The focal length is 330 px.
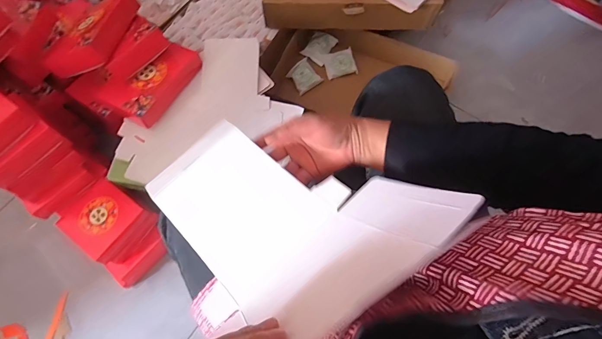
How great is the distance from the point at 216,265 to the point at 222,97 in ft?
1.599

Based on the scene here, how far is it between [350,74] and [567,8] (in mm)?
804

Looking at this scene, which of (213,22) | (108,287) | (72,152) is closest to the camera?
(72,152)

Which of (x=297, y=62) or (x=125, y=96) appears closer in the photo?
(x=125, y=96)

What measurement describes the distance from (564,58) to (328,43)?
0.868m

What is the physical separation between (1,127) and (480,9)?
1.452 m

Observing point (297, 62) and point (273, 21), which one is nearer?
point (273, 21)

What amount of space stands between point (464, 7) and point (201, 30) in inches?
38.60

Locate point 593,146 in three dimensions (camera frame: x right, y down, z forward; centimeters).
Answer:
(26.3, -2.1, 29.5)

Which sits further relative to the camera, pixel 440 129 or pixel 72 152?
pixel 72 152

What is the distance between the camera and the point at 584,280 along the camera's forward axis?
0.152 meters

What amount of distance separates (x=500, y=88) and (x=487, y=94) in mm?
38

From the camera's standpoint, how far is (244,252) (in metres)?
0.334

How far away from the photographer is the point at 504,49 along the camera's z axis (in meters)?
1.255

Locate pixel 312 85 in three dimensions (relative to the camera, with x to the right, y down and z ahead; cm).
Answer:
(3.5, -24.9, 97.2)

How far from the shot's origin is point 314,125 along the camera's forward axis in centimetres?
36.4

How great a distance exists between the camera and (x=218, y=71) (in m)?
0.746

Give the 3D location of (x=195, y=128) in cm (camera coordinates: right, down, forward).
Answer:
(-22.9, -9.0, 71.3)

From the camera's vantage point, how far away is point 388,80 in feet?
1.510

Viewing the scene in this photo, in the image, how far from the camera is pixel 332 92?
3.187 feet

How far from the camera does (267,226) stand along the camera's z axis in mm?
348

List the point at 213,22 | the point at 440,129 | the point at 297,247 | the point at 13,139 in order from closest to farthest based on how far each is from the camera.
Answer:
the point at 297,247
the point at 440,129
the point at 13,139
the point at 213,22

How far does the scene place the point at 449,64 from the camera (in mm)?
973
